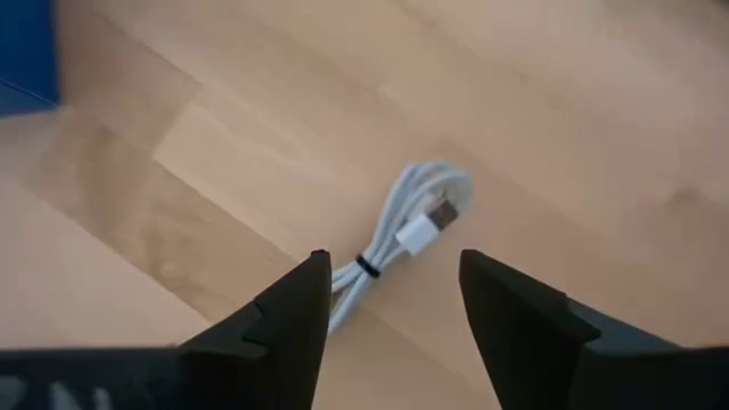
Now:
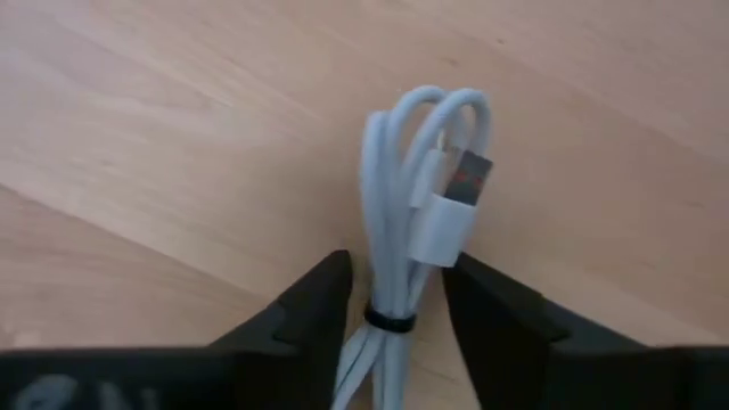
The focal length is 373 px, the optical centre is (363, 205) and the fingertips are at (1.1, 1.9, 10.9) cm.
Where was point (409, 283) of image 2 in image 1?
[388, 251]
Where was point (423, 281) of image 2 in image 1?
[394, 255]
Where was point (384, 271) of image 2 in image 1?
[379, 239]
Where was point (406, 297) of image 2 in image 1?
[382, 257]
